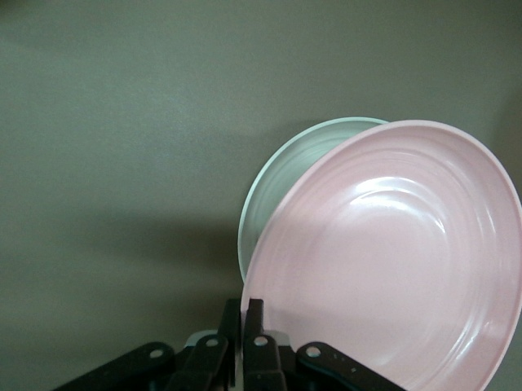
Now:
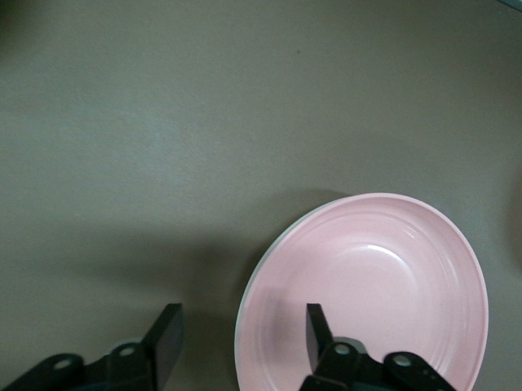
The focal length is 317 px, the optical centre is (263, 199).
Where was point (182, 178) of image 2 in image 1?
[186, 105]
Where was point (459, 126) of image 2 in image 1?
[445, 54]
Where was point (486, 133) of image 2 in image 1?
[472, 60]
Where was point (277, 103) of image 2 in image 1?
[270, 34]
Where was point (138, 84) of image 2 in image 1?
[142, 19]
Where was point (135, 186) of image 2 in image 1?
[146, 112]
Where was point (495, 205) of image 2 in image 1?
[479, 130]
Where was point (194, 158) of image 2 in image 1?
[196, 87]
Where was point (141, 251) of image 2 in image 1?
[154, 170]
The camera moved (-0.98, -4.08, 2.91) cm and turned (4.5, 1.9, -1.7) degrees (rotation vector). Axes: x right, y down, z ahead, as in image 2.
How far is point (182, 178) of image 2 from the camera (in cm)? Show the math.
Match in image 1: (186, 105)
Lens distortion: small
With the camera's turn undone = (186, 105) rotated by (-4.5, -1.9, 1.7) degrees = (179, 129)
Disparity in y = 129 - 178 = -49 px
Pixels from centre = 129 - 199 = -70 px
Depth = (focal length * move down - pixels from centre * move ahead) / disparity = (317 * (-4.08) - (-70) * 2.91) / (-49) = (-1293.36 - (-203.7)) / (-49) = -1089.66 / (-49) = 22.2 cm
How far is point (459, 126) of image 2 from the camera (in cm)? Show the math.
Match in image 1: (445, 54)
Lens distortion: small
With the camera's turn undone = (445, 54) rotated by (-4.5, -1.9, 1.7) degrees = (430, 90)
Disparity in y = 90 - 126 = -36 px
Pixels from centre = 90 - 199 = -109 px
Depth = (focal length * move down - pixels from centre * move ahead) / disparity = (317 * (-4.08) - (-109) * 2.91) / (-36) = (-1293.36 - (-317.19)) / (-36) = -976.17 / (-36) = 27.1 cm
